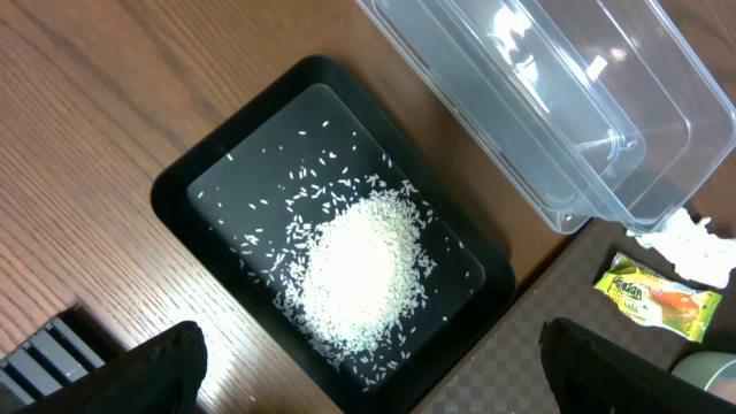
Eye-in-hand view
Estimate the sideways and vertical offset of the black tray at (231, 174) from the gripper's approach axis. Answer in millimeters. 122 left and 45 down
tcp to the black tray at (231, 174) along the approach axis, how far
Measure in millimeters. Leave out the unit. 235
